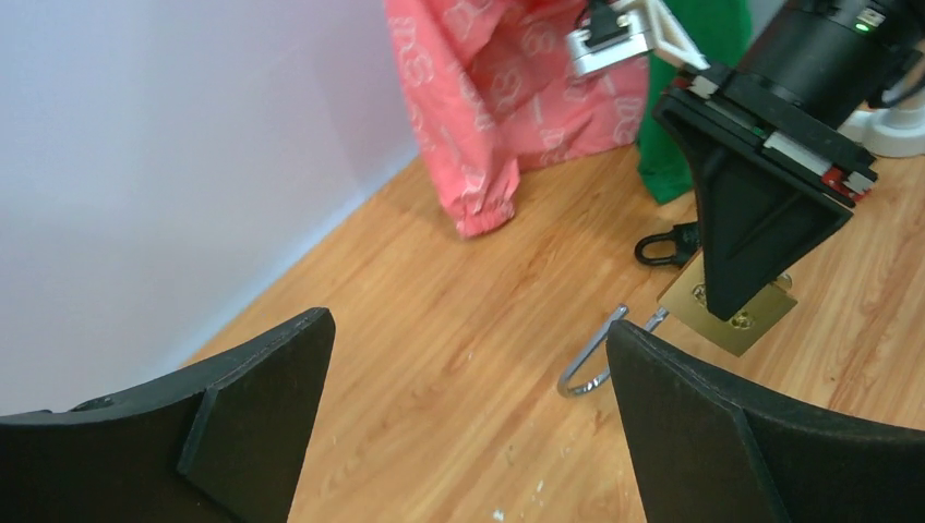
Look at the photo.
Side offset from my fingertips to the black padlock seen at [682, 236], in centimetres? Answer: 21.1 right
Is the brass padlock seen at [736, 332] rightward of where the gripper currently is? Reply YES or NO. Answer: YES
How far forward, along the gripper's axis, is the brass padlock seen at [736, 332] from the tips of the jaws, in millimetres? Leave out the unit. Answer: 62
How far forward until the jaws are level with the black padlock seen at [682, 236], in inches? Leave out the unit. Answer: 9.9
